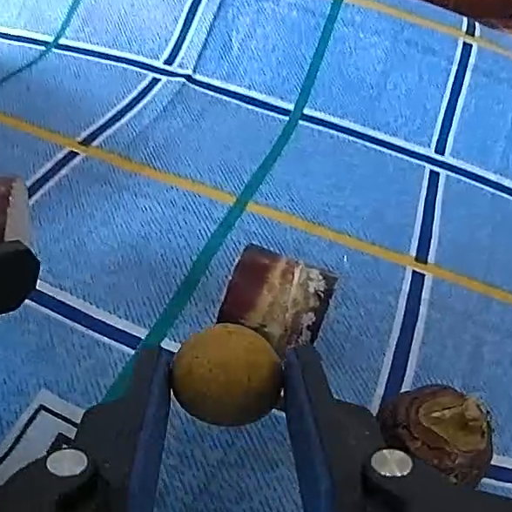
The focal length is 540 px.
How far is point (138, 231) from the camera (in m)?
0.202
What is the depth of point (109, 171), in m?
0.226
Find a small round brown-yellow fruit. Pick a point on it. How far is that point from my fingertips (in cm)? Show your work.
Where the fingertips would meet: at (226, 369), depth ≈ 12.9 cm
Small round brown-yellow fruit: at (227, 375), depth ≈ 11.5 cm
Forward = object depth − fingertip depth = 11.5 − 12.9 = -1.4 cm
Right of the fingertips ≈ 0.0 cm
Down from the fingertips ≈ -0.3 cm
Distance = √(forward² + right² + down²) = √((-1.4)² + 0.0² + (-0.3)²) = 1.4 cm
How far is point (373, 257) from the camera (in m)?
0.206
